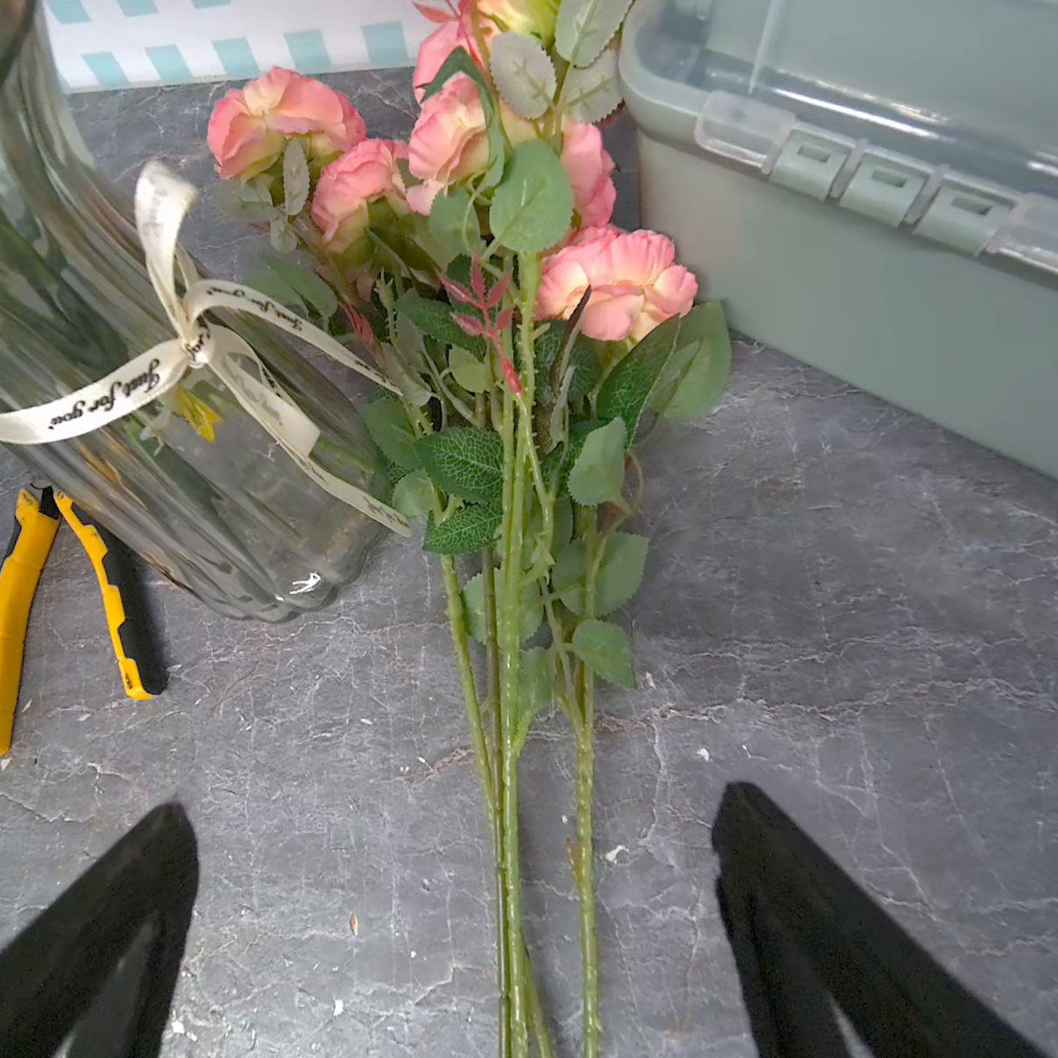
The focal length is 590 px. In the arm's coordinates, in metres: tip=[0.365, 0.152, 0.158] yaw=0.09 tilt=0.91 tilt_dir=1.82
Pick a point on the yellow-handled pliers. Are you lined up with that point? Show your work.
Yellow-handled pliers: pixel (41, 504)
Spot straight below the gripper: (513, 826)
Offset right in the image ≈ -0.241 m
Offset up in the image ≈ 0.136 m
Image right, in the arm's axes = (cos(yaw), sin(yaw)) = (cos(0.09), sin(0.09)) = (0.996, 0.090)
Image up, in the arm's axes = (-sin(yaw), cos(yaw)) = (-0.090, 0.996)
Move = offset right · image right + offset up · image up = -0.241 · (0.996, 0.090) + 0.136 · (-0.090, 0.996) = (-0.252, 0.114) m
New position = tip + move = (0.365, 0.152) + (-0.252, 0.114) = (0.113, 0.266) m
Distance to move = √((-0.252)² + 0.114²) = 0.277 m
Lined up (within 0.02 m)? 0.277 ≥ 0.02, so no
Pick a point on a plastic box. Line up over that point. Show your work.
Plastic box: pixel (982, 200)
Spot straight below the gripper: (513, 826)
Offset right in the image ≈ 0.134 m
Offset up in the image ≈ 0.137 m
Image right, in the arm's axes = (cos(yaw), sin(yaw)) = (cos(0.09), sin(0.09)) = (0.996, 0.090)
Image up, in the arm's axes = (-sin(yaw), cos(yaw)) = (-0.090, 0.996)
Move = offset right · image right + offset up · image up = 0.134 · (0.996, 0.090) + 0.137 · (-0.090, 0.996) = (0.121, 0.149) m
New position = tip + move = (0.365, 0.152) + (0.121, 0.149) = (0.486, 0.301) m
Distance to move = √(0.121² + 0.149²) = 0.192 m
Lined up to begin with (within 0.02 m)? 0.192 ≥ 0.02, so no
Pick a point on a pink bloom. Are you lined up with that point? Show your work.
Pink bloom: pixel (618, 262)
Spot straight below the gripper: (513, 826)
Offset right in the image ≈ 0.051 m
Offset up in the image ≈ 0.180 m
Image right, in the arm's axes = (cos(yaw), sin(yaw)) = (cos(0.09), sin(0.09)) = (0.996, 0.090)
Image up, in the arm's axes = (-sin(yaw), cos(yaw)) = (-0.090, 0.996)
Move = offset right · image right + offset up · image up = 0.051 · (0.996, 0.090) + 0.180 · (-0.090, 0.996) = (0.035, 0.184) m
New position = tip + move = (0.365, 0.152) + (0.035, 0.184) = (0.400, 0.336) m
Distance to move = √(0.035² + 0.184²) = 0.187 m
Lined up (within 0.02 m)? 0.187 ≥ 0.02, so no
